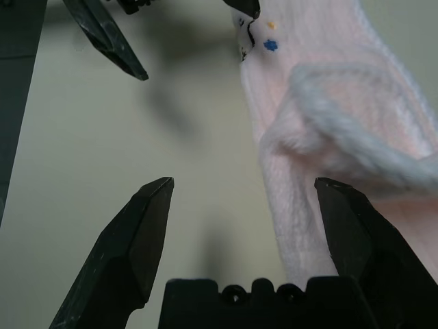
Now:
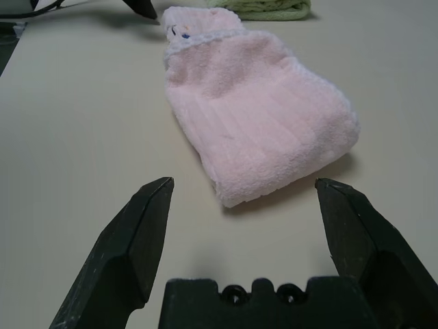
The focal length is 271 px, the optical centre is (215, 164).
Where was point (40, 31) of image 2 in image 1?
[62, 27]
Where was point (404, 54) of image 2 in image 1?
out of view
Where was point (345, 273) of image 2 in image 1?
on the gripper
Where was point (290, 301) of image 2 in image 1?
on the gripper
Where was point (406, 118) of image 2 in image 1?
out of view
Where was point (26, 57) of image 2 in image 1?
[49, 85]
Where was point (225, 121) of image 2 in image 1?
hidden
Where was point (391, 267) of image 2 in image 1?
on the gripper
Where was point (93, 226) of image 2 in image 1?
out of view
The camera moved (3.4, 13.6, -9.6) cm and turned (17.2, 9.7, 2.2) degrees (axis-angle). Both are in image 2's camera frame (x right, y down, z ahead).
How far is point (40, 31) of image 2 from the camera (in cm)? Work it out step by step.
Match in image 1: (62, 27)
Lens distortion: small
With the camera's turn undone = (62, 27) rotated by (-17.2, -9.7, -2.2) degrees = (11, 115)
Shift in y = 115 − 31 = 84 px
Pixels from centre = 115 − 164 = -49 px
Depth = (focal length × move down − pixels from centre × move ahead) / shift = (271 × 13.6 − (-49) × (-9.6)) / 84 = (3685.6 − 470.4) / 84 = 3215.2 / 84 = 38.3 cm
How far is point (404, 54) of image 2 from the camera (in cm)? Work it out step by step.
Match in image 1: out of view, so can't triangulate
Depth by eye ≈ 39.0 cm
